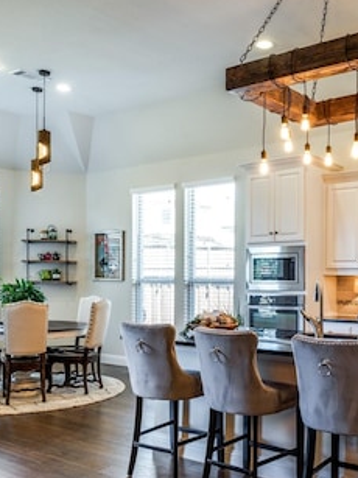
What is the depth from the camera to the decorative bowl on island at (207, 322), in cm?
374.6
